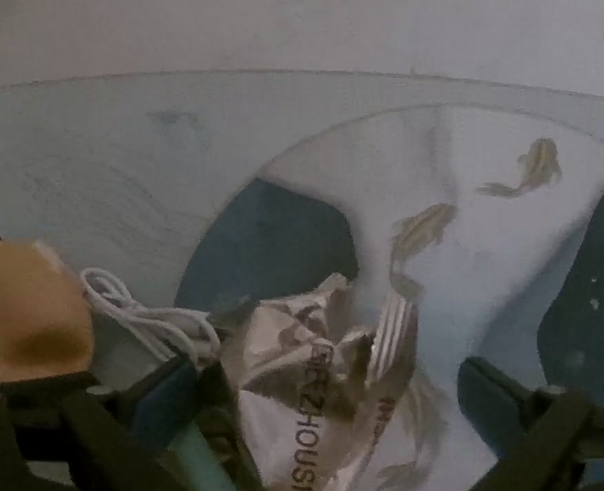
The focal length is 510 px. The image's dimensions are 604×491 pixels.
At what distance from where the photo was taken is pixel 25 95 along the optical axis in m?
0.330

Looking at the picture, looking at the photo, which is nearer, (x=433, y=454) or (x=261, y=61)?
(x=433, y=454)

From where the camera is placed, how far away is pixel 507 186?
0.715 feet

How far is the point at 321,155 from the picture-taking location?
24.4cm

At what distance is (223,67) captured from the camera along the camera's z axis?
30.1cm

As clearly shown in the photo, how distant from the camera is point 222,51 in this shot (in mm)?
311

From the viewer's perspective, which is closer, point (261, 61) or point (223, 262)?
point (223, 262)

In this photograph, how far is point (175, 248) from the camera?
22.5 centimetres

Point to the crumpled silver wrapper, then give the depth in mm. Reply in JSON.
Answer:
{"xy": [308, 396], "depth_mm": 126}

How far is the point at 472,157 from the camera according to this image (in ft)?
0.755

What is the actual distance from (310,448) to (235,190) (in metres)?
0.145

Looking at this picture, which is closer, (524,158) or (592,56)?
(524,158)

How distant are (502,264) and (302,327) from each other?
100mm

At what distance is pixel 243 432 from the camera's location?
0.401 ft

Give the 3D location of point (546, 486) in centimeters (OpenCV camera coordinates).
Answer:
(3.4, 3.4, 6.0)

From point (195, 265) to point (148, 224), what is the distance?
37 millimetres

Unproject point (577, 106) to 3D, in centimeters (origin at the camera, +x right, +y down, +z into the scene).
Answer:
(14.8, -7.6, 24.2)

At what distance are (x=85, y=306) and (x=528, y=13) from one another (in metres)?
0.318

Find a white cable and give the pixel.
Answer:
[157, 313]
